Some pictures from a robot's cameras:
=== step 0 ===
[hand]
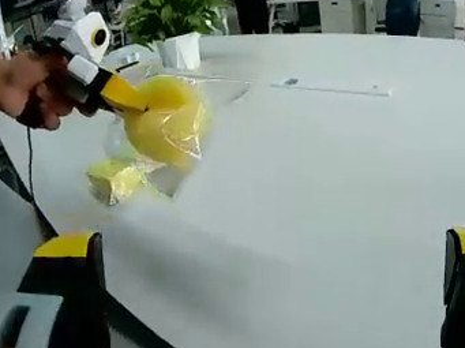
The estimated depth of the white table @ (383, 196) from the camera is 31.8 centimeters.
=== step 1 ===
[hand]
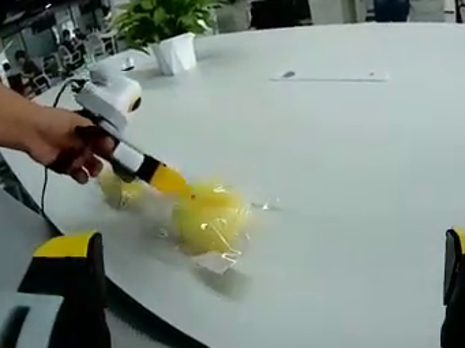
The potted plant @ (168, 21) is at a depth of 81.3 centimeters.
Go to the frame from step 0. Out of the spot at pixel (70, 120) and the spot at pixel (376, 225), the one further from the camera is the spot at pixel (70, 120).
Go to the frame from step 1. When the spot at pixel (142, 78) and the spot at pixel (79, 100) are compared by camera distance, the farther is the spot at pixel (142, 78).
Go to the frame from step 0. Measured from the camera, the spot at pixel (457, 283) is 6.3 centimeters away.
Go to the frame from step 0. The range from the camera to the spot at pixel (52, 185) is 48.3 centimeters.
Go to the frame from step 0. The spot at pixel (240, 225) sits 33.6 centimeters from the camera.
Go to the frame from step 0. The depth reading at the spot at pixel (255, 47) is 110.7 centimeters.
